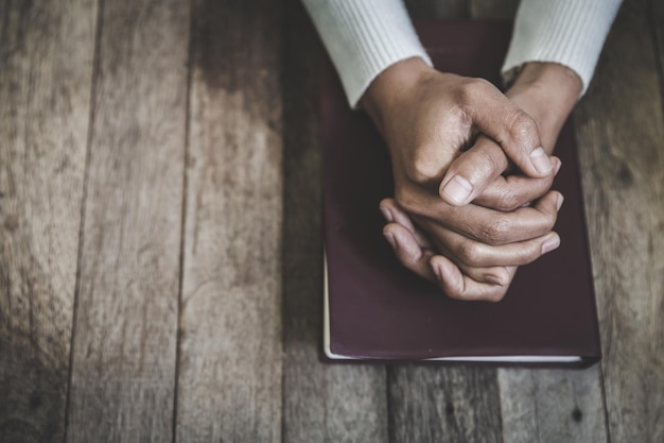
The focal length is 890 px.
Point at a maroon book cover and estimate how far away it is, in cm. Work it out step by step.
Position in the image: (414, 302)
Endpoints: (331, 66), (506, 362)
Size in the image = √((506 - 331)² + (362 - 66)²) = 344 px
Actual size ≈ 20.0 cm
Depth = focal length × actual size / size in the image = 890 × 20.0 / 344 = 51.7 cm
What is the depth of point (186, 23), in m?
0.647
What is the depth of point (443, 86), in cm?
50.7
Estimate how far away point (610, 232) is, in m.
0.604
